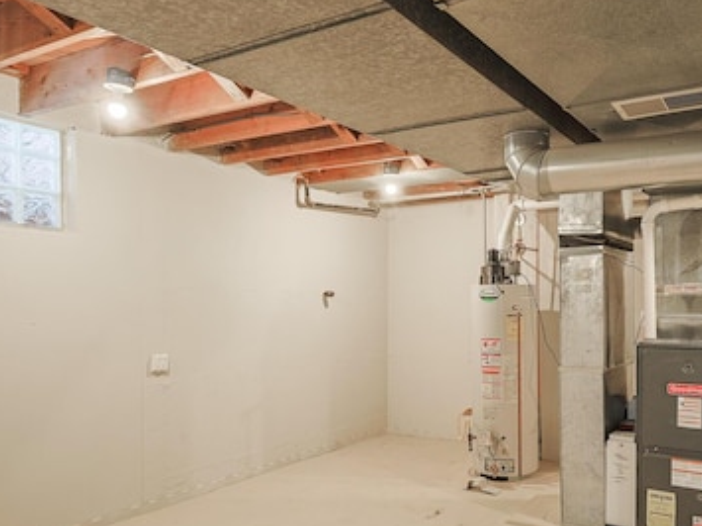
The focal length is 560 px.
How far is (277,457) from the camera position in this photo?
4.48 m

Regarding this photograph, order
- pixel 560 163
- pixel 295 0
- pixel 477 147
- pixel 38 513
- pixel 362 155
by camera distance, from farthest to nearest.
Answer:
pixel 362 155 > pixel 38 513 > pixel 477 147 > pixel 560 163 > pixel 295 0

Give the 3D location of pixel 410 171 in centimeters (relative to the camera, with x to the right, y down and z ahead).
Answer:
(45, -64, 408)

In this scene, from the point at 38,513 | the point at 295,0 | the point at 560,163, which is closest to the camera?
the point at 295,0

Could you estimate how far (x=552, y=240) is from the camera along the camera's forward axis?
179 inches

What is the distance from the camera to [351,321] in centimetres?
524

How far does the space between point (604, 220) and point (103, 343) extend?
2942mm

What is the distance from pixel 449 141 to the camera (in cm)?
262

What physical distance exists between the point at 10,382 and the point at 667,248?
11.7ft

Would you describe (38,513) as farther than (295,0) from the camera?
Yes

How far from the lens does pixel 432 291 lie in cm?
532

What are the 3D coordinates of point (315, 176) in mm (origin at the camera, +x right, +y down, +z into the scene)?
(-240, -671, 4731)

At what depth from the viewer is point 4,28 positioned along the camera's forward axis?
8.54ft

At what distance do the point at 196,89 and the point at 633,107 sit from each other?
2126mm

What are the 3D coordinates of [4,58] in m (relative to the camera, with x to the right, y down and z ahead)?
(-1.30, -0.78, 2.59)

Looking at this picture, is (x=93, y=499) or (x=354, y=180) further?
(x=354, y=180)

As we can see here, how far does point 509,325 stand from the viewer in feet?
13.1

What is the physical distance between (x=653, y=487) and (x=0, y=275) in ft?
11.4

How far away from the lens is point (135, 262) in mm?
3766

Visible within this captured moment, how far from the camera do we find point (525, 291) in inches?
162

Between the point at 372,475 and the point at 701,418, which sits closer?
the point at 701,418

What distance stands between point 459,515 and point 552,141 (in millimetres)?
2240

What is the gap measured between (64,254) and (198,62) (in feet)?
6.25
